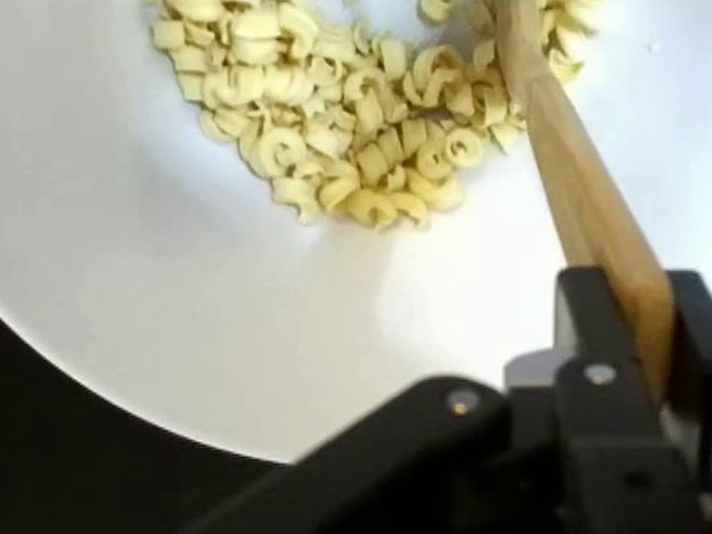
Estimate depth: the spot at column 448, row 294. Reply in plain English.
Roughly 38cm from the viewpoint.
Note to self: check how much farther the spot at column 466, row 142 is from the camera than the spot at column 630, row 257. Reply in plain English.
Looks like 23cm.
depth check: the spot at column 411, row 436 vs the spot at column 360, row 187, which is farther
Reply in plain English.
The spot at column 360, row 187 is further.
Could you estimate how far the spot at column 450, row 141 is from the camera? Reply in plain English.
Around 39cm.
What depth would a depth sensor at the camera report for the spot at column 284, row 381? Reply in plain English.
Close to 35cm.
